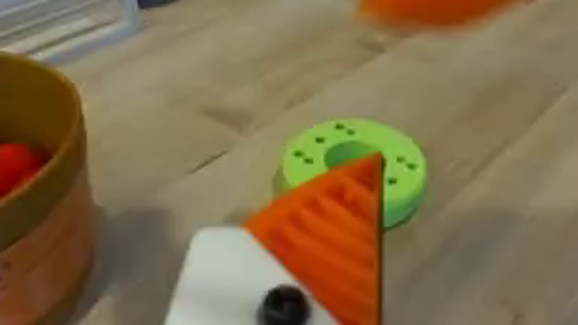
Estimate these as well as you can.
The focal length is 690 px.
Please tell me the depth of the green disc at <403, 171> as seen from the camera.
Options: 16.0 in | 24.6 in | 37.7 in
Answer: 16.0 in
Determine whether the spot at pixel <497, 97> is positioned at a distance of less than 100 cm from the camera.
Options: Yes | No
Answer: Yes
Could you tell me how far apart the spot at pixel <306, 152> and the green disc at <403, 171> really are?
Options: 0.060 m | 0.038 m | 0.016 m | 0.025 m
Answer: 0.060 m
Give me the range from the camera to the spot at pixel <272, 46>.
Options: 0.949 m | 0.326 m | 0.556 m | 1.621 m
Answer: 0.556 m
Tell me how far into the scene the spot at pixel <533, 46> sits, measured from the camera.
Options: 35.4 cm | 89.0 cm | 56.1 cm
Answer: 56.1 cm
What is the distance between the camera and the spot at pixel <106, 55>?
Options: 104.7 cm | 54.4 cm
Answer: 54.4 cm
